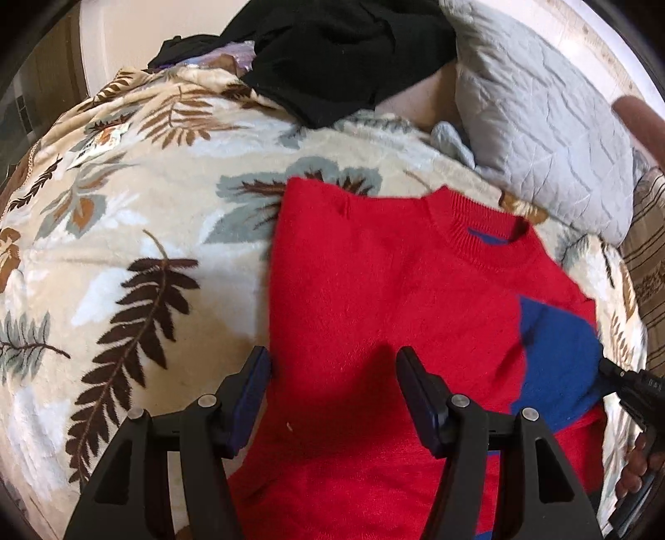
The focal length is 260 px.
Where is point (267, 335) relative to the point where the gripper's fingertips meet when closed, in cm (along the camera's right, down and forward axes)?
(-3.7, -0.6, 1.3)

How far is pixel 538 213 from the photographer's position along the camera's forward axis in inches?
11.12

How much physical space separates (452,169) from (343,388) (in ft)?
0.95

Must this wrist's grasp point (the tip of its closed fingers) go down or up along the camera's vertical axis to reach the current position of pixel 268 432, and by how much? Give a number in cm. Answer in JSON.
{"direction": "down", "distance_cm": 3.7}

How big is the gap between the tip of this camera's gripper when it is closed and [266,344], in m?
0.04

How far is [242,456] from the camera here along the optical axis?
10.6cm

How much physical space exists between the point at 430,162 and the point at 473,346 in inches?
9.15

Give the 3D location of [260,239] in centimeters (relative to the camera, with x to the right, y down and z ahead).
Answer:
(-5.1, -3.3, 17.4)

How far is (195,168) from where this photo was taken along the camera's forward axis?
0.20 m

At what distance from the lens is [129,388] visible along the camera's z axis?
0.11 meters

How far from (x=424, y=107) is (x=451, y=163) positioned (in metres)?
0.15

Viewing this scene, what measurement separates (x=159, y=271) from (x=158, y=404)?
89 millimetres

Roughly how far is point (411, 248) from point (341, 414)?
0.12 metres

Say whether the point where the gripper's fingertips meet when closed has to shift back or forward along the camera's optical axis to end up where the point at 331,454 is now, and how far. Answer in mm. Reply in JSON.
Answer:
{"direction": "back", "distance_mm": 30}

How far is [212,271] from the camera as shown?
15.5cm

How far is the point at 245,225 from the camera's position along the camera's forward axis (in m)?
0.18

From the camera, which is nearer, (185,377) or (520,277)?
(185,377)

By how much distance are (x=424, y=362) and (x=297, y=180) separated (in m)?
0.14

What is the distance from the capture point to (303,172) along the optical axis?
220 millimetres

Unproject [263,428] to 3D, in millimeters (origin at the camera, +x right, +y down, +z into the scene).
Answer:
(-34, 71, 109)

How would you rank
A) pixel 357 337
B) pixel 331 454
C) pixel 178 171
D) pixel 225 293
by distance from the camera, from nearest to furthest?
pixel 331 454 < pixel 357 337 < pixel 225 293 < pixel 178 171

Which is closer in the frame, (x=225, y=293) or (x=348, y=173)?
(x=225, y=293)

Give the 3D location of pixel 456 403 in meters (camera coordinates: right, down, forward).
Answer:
(0.040, 0.038, 0.069)

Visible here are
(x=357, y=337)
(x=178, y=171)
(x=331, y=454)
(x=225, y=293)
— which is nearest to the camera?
(x=331, y=454)

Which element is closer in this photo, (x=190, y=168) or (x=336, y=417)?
(x=336, y=417)

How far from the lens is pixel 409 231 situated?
19.0 centimetres

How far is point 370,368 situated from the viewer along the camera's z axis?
0.12m
